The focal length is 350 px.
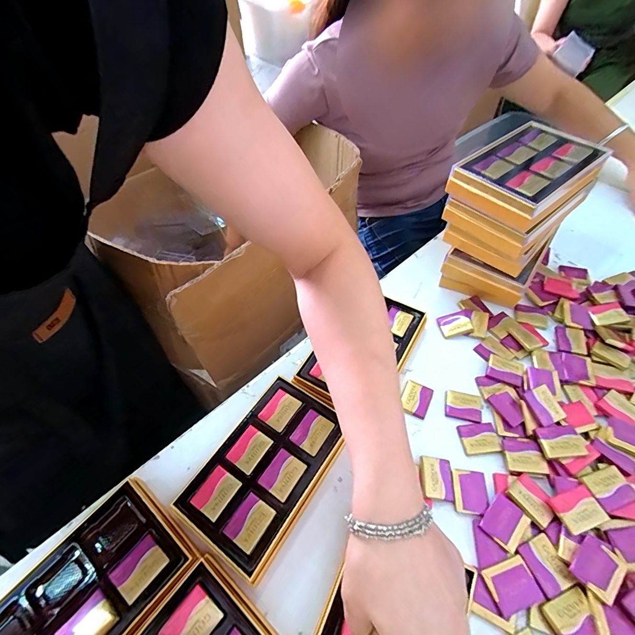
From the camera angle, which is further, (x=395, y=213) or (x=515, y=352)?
(x=395, y=213)

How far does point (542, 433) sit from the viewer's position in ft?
1.194

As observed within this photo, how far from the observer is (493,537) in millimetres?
318

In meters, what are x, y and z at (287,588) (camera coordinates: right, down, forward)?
(-0.027, 0.243, 0.309)

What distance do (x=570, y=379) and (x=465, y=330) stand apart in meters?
0.129

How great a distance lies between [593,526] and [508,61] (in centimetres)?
73.6

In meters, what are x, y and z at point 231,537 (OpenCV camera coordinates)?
(-0.075, 0.193, 0.303)

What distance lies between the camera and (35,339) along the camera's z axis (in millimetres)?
337

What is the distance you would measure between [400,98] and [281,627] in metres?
0.810

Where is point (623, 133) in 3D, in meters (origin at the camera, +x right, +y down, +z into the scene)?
(0.555, -0.333, 0.627)

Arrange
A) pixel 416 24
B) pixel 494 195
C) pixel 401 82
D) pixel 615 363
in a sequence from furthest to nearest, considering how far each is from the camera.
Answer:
pixel 401 82 → pixel 416 24 → pixel 615 363 → pixel 494 195

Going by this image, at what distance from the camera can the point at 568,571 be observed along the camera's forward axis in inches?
11.69

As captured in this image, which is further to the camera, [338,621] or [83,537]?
[83,537]

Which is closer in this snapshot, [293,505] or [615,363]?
[293,505]

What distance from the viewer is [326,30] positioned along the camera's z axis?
1.943 feet

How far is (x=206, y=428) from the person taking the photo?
401 millimetres

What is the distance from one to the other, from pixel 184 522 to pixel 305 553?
4.71 inches

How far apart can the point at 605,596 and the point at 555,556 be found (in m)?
0.037

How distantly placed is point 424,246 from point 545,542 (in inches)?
16.55

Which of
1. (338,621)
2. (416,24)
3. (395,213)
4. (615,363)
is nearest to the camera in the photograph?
(338,621)

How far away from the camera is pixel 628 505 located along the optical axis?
0.324m

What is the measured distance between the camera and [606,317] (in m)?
0.459

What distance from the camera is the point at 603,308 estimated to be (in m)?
0.473
